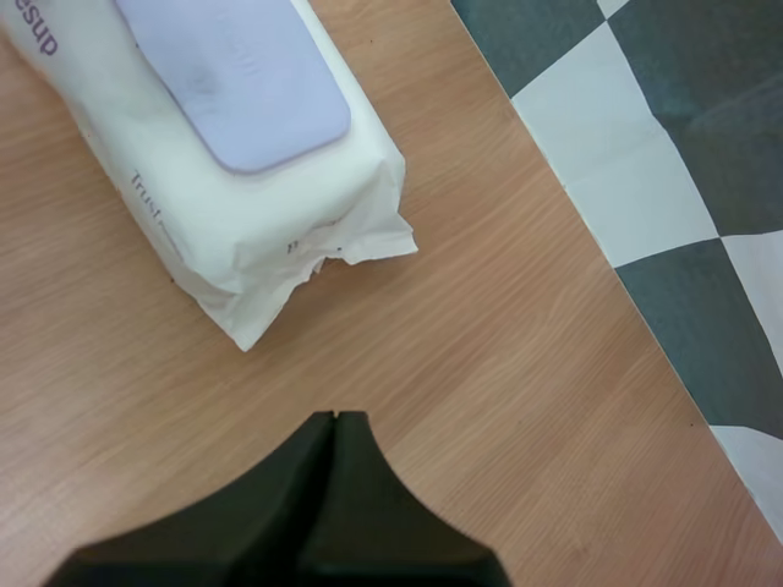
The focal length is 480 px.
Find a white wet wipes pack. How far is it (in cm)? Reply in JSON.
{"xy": [246, 149], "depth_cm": 18.9}
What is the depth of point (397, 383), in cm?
28.0
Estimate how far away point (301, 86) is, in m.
0.20
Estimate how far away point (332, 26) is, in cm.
30.4
